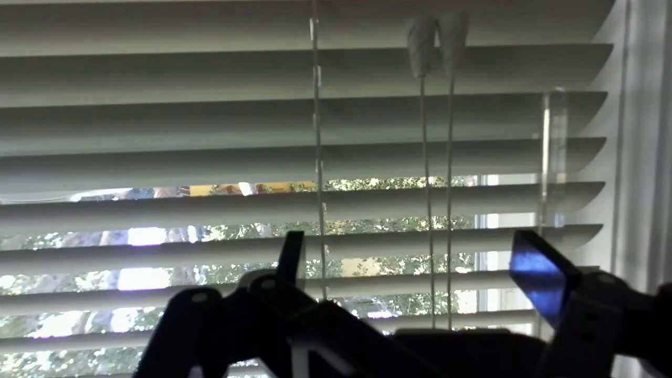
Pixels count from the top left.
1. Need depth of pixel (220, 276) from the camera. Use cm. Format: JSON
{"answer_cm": 18.4}
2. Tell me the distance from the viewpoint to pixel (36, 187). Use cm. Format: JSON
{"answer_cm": 16.8}
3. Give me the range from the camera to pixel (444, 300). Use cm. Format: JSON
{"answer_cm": 19.0}
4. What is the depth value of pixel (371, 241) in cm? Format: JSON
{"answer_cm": 18.1}
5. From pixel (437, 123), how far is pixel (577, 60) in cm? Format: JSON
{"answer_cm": 6.7}
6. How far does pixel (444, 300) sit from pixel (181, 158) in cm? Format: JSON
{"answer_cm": 14.0}
